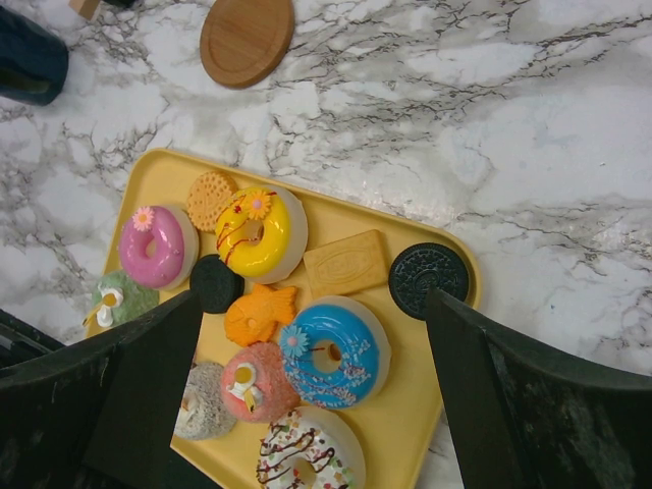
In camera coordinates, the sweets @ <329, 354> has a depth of 25 centimeters.
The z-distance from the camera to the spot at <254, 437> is 29 centimeters.
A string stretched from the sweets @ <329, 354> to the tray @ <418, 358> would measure 5 centimeters.
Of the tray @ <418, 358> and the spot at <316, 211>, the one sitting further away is the spot at <316, 211>.
